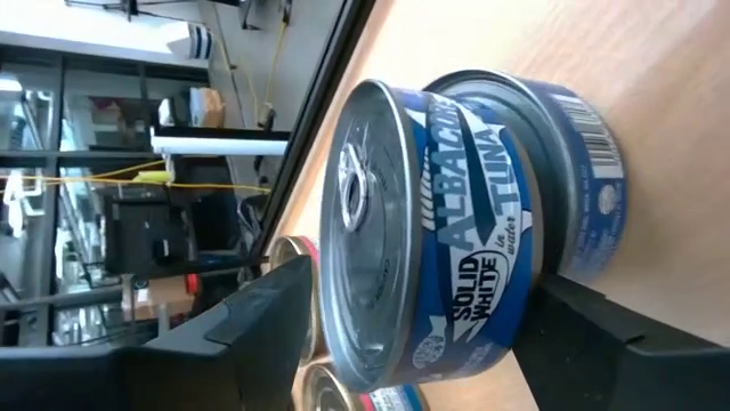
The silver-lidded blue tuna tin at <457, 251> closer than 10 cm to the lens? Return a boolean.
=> true
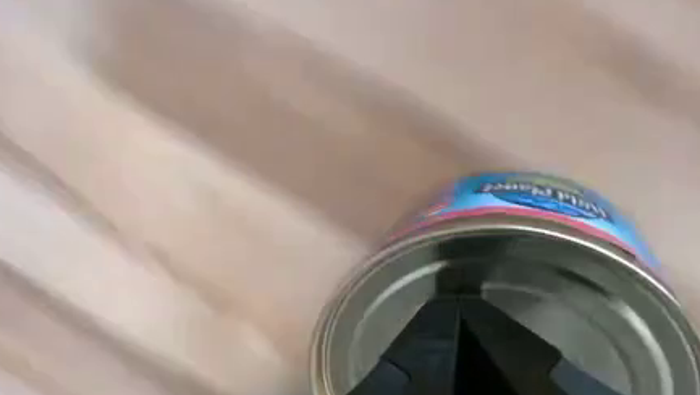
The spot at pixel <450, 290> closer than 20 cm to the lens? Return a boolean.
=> true
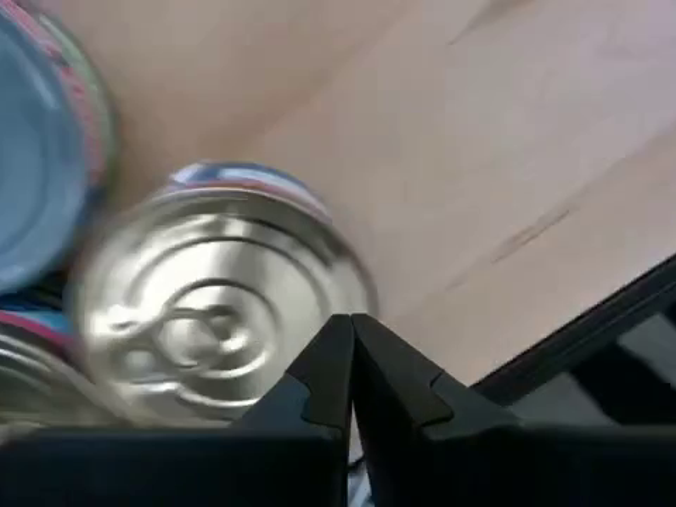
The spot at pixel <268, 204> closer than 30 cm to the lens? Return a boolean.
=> true
